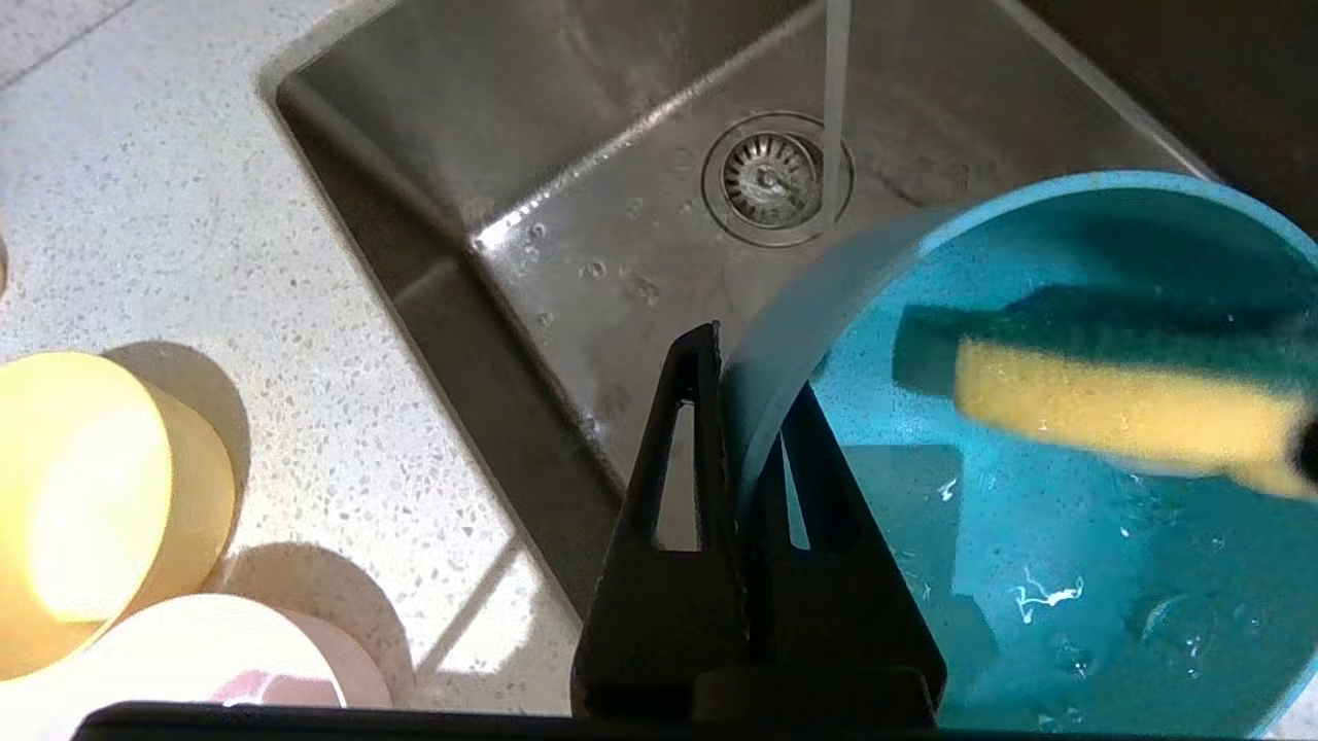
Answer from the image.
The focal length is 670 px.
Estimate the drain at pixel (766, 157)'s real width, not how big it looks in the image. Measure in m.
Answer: 0.086 m
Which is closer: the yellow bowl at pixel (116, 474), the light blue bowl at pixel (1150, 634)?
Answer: The light blue bowl
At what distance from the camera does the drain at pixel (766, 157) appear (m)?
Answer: 0.495 m
